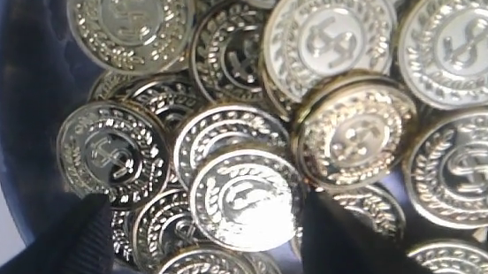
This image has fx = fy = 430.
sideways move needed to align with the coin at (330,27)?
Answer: Roughly 0.030 metres to the right.
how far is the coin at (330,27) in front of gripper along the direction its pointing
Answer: It's 0.008 metres.
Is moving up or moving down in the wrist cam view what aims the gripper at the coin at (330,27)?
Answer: In the picture, up.
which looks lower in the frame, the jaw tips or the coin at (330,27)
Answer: The jaw tips are lower in the frame.
